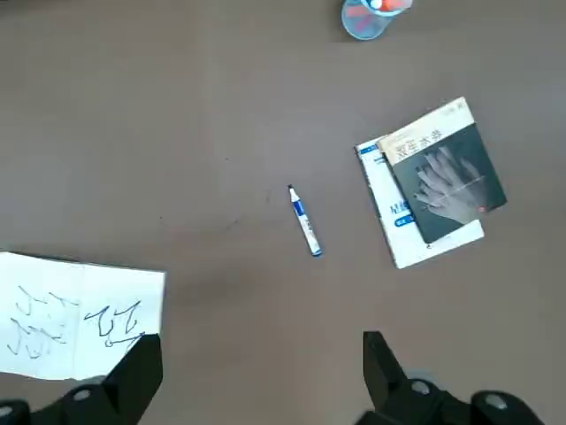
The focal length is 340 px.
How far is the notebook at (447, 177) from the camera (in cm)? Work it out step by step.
True span ≈ 20.4 cm
Opposite edges: (420, 119), (469, 222)
Apparent span = √((469 − 420)² + (222 − 119)²) = 114 px
Depth = focal length × true span ÷ apparent span = 340 × 20.4 ÷ 114 = 60.8 cm
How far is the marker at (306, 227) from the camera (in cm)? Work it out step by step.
True span ≈ 13.7 cm
Opposite edges: (289, 185), (318, 255)
Apparent span = √((318 − 289)² + (255 − 185)²) = 76 px
Depth = focal length × true span ÷ apparent span = 340 × 13.7 ÷ 76 = 61.3 cm
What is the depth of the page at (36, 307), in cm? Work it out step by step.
True span ≈ 21.2 cm
Opposite edges: (31, 375), (41, 260)
Apparent span = √((41 − 31)² + (375 − 260)²) = 115 px
Depth = focal length × true span ÷ apparent span = 340 × 21.2 ÷ 115 = 62.7 cm
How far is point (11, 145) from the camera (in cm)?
58.0
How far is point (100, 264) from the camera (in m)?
0.606
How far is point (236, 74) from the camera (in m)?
0.592
